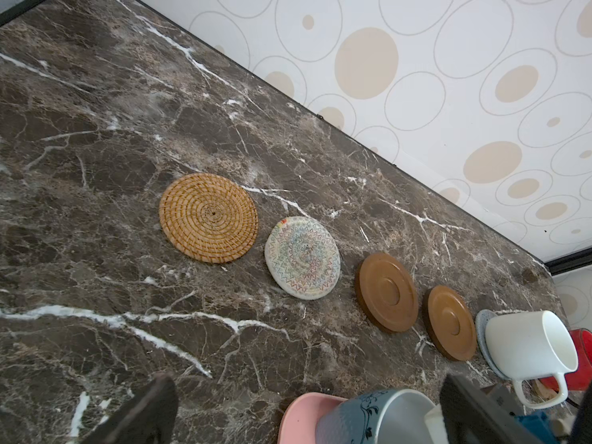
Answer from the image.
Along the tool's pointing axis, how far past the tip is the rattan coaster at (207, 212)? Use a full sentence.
The rattan coaster at (207, 212) lies ahead of the gripper tips, along the gripper axis, by 223mm.
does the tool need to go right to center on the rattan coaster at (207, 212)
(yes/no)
No
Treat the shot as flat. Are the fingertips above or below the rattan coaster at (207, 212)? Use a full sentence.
The fingertips appear below the rattan coaster at (207, 212) in the shot.
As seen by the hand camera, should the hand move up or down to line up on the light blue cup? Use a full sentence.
Per the wrist feed, pointing the jaws at the light blue cup needs a move down.
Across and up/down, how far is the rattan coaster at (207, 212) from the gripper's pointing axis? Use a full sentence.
The sideways and vertical offset from the gripper's axis to the rattan coaster at (207, 212) is 111mm left and 21mm down.
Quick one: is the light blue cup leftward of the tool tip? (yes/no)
No
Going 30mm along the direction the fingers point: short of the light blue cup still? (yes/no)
Yes
